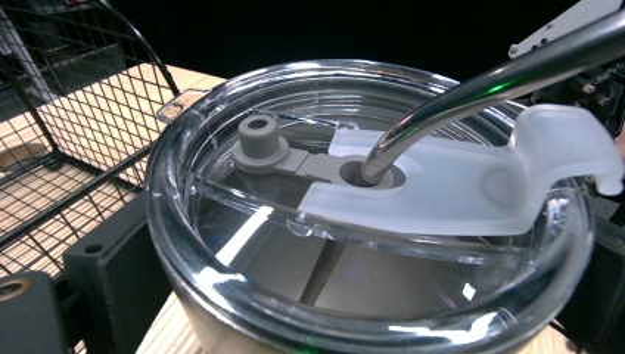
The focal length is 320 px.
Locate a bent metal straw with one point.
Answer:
(472,92)

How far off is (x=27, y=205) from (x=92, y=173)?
5.4 centimetres

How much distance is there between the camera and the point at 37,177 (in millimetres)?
296

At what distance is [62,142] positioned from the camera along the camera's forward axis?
0.344m

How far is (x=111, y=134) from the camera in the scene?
35.2 cm

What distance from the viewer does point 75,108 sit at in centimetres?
39.7

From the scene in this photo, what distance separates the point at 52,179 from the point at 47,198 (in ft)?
0.081

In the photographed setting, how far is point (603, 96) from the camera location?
0.222 m

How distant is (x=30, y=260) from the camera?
233 millimetres

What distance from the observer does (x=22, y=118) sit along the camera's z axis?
0.378 meters

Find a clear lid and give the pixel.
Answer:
(354, 244)

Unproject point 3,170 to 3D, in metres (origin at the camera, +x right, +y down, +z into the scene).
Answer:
(-0.300, -0.007, 0.309)

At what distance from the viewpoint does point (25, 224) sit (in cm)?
12.8

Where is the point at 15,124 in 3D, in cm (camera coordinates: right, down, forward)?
(-34.4, -6.1, 36.8)
